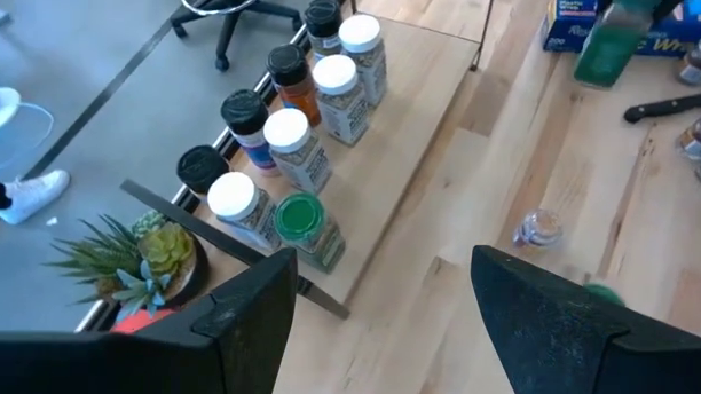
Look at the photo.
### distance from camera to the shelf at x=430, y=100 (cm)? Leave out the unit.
47.9

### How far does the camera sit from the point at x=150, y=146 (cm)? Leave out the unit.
159.4

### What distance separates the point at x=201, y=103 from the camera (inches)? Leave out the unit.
65.1

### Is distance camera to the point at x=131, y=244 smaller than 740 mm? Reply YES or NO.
YES

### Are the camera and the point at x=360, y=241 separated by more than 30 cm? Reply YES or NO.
YES

